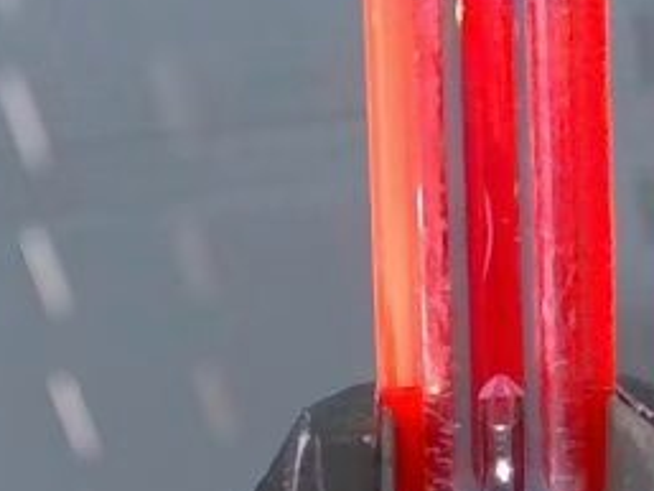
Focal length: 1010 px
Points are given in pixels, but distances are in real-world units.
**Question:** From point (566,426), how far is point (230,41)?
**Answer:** 9.5 cm

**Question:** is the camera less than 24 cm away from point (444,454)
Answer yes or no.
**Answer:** Yes

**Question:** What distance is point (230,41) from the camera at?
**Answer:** 16.5 cm

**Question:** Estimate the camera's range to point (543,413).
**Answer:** 9.3 cm

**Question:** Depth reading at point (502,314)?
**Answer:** 9.3 cm

